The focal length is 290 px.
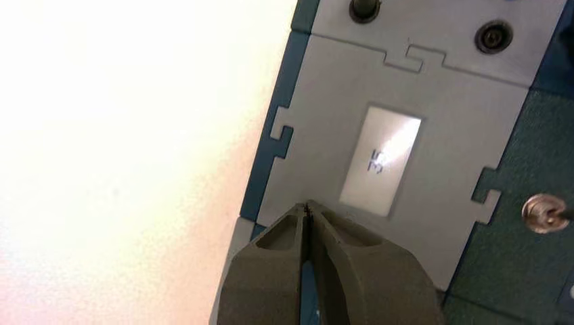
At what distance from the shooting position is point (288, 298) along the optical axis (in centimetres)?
6.9

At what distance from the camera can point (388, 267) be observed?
76 millimetres

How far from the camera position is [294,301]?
0.07 metres

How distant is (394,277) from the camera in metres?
0.07

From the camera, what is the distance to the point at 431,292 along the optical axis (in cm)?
7.0

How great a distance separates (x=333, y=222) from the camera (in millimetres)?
111

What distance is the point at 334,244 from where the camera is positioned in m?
0.09

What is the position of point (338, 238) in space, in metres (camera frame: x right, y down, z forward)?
(0.017, 0.024, 0.094)

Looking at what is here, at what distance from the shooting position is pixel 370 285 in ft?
0.23

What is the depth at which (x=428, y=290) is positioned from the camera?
7.0cm
